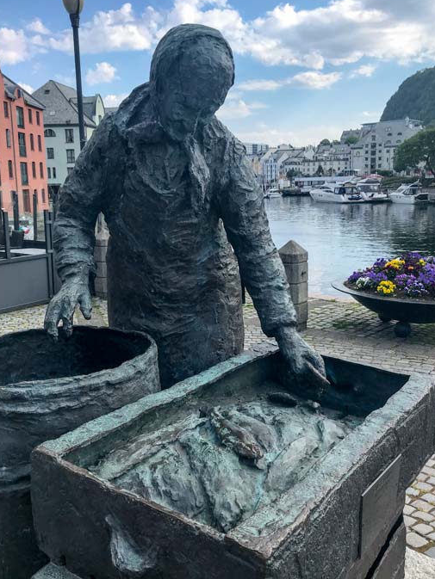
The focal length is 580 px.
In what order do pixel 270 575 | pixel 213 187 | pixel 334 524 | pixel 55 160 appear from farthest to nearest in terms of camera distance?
pixel 55 160 → pixel 213 187 → pixel 334 524 → pixel 270 575

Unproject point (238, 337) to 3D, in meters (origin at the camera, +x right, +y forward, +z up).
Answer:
(0.09, 2.66, -0.22)

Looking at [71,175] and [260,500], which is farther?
[71,175]

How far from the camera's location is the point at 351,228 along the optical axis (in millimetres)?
33940

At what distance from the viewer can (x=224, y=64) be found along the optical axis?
200 centimetres

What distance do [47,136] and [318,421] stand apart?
56.8m

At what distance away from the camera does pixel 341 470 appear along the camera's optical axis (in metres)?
1.62

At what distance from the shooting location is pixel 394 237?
92.2 feet

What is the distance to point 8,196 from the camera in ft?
126

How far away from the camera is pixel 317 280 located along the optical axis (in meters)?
14.8

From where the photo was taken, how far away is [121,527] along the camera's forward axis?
1.49m

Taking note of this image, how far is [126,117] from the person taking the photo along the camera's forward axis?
2.31m

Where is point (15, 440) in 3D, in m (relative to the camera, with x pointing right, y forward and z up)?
(-0.63, 1.80, -0.47)

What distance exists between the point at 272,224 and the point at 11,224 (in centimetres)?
2211

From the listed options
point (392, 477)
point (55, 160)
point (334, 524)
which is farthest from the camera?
point (55, 160)

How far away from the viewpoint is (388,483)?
189 centimetres

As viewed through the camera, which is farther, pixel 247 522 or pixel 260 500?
pixel 260 500

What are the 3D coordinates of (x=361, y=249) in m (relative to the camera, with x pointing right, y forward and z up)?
(5.79, 23.31, 1.63)

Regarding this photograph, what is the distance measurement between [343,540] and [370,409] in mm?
813

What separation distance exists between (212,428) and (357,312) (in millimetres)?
8010

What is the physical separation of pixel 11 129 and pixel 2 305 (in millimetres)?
31765

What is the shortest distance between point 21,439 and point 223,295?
107 centimetres

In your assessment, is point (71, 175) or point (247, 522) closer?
point (247, 522)
